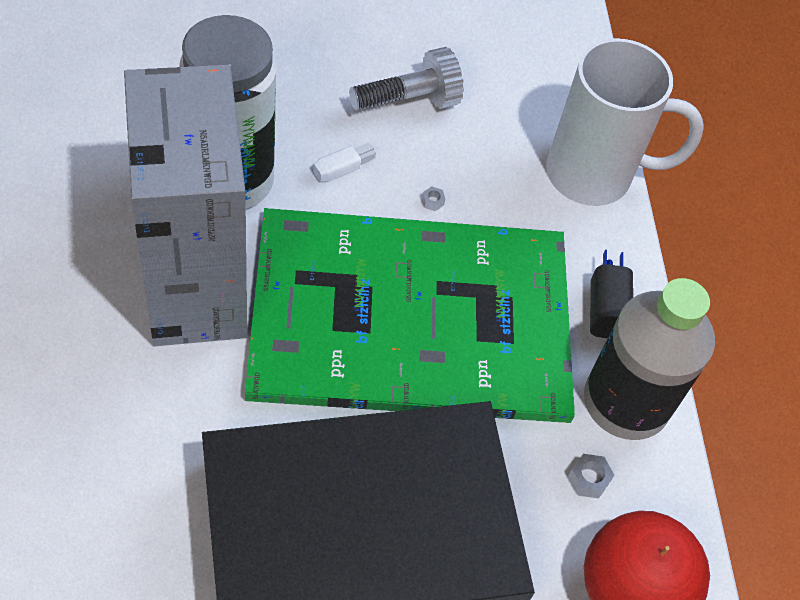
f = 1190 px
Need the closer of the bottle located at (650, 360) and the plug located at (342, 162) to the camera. the bottle
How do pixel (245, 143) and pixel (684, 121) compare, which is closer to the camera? pixel (245, 143)
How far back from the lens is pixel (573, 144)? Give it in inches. 35.6 in
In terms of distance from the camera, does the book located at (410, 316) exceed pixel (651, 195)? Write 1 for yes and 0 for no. 0
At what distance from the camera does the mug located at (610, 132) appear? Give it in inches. 34.4 in
